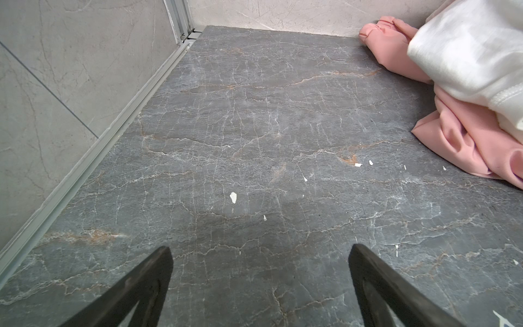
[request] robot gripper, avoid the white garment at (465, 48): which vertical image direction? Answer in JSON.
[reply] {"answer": "down"}
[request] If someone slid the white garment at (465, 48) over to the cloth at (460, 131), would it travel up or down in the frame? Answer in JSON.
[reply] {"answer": "down"}
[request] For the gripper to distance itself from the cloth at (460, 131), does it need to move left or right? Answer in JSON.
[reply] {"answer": "left"}
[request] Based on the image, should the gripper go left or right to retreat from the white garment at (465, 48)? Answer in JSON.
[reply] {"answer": "left"}
